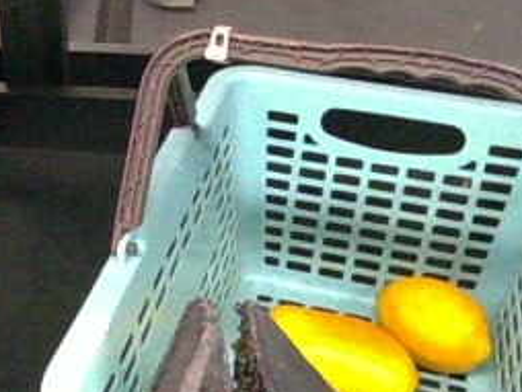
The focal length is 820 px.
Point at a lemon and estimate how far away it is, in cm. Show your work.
Position in the image: (432, 317)
Edges: (396, 282), (478, 363)
Size in pixels = sqrt((478 - 396)**2 + (363 - 282)**2) = 115 px
True size ~ 7.9 cm
Distance = focal length * true size / size in pixels = 820 * 7.9 / 115 = 56.3 cm
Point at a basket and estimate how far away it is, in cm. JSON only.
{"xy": [313, 187], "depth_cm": 65.3}
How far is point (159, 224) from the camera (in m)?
0.477
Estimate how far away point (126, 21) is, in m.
1.187
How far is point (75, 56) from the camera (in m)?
0.958
